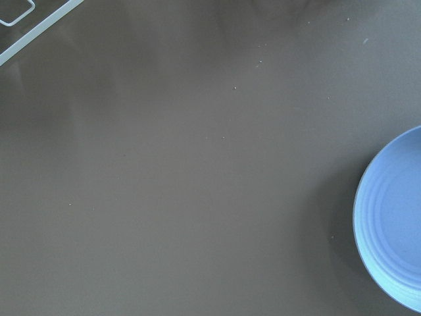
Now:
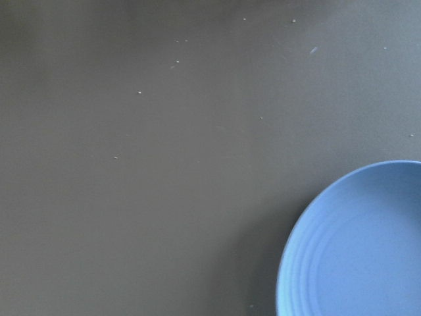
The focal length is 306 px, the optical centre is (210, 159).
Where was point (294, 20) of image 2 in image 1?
[348, 19]
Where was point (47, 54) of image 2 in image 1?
[166, 67]
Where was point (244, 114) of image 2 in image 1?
[314, 96]
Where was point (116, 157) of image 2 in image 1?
[222, 137]
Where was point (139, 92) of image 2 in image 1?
[235, 87]
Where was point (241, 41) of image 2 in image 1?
[308, 40]
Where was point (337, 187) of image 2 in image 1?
[392, 145]
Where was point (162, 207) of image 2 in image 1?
[259, 171]
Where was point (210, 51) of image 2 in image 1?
[285, 51]
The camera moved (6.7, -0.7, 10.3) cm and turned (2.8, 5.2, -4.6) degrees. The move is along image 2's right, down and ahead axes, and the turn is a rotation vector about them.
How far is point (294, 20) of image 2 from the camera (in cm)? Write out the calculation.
Match in image 1: (348, 19)
Lens distortion: small
Without the rotation = (348, 19) rotated by (-2.8, -5.2, 4.6) degrees = (323, 51)
Parallax in y = 51 − 20 = 31 px
Pixels from centre = 51 − 159 = -108 px
Depth = (focal length × move down − pixels from centre × move ahead) ÷ parallax = (306 × (-0.7) − (-108) × 10.3) ÷ 31 = (-214.2 − (-1112.4)) ÷ 31 = 898.2 ÷ 31 = 29.0 cm
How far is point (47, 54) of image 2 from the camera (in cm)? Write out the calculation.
Match in image 1: (166, 67)
Lens distortion: small
Without the rotation = (166, 67) rotated by (-2.8, -5.2, 4.6) degrees = (145, 77)
Parallax in x = 145 − 47 = 98 px
Pixels from centre = 145 − 210 = -65 px
Depth = (focal length × move right − pixels from centre × move ahead) ÷ parallax = (306 × 6.7 − (-65) × 10.3) ÷ 98 = (2050.2 − (-669.5)) ÷ 98 = 2719.7 ÷ 98 = 27.8 cm
